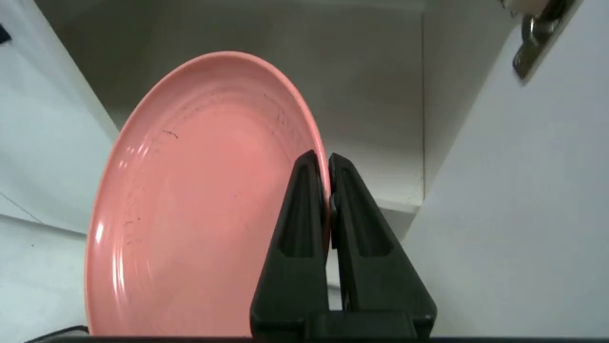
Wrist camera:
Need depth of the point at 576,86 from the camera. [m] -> 0.13 metres.
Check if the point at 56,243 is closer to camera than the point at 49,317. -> No.
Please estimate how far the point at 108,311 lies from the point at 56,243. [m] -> 0.80 metres.
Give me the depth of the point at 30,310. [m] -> 0.68 metres.
